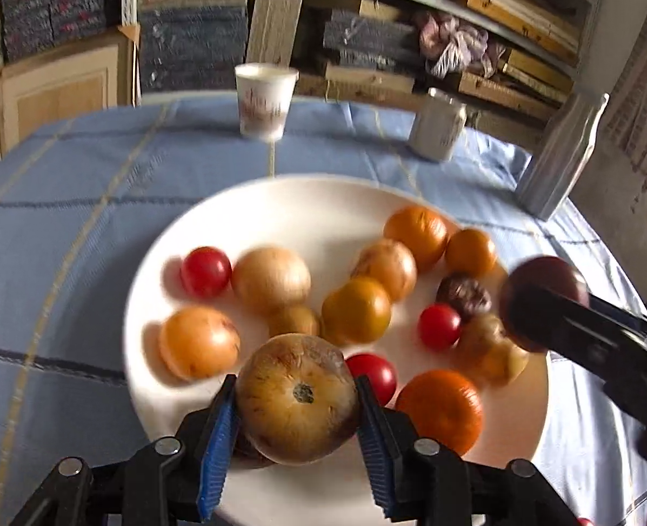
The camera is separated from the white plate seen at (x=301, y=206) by 0.253 meters.
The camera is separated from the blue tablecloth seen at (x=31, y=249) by 0.198 meters.
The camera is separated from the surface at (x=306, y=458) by 0.089 meters.
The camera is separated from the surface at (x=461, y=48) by 0.972 meters.
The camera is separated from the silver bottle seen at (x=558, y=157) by 0.339 meters.
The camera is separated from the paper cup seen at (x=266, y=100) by 0.333 meters.
